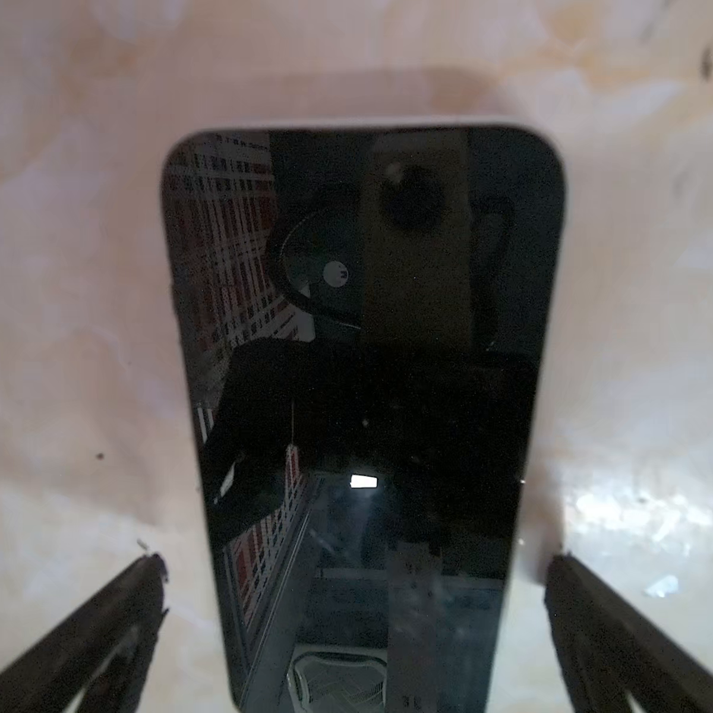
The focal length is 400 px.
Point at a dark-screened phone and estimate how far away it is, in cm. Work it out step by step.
Pixel: (363, 370)
Edges: (192, 417), (533, 417)
Size in the image = 533 - 192 = 341 px
Real size: about 7.8 cm
Depth = focal length * real size / size in the image = 400 * 7.8 / 341 = 9.1 cm
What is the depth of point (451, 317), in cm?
8.3
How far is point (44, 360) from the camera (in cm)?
9.6
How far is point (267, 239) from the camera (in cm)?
8.2
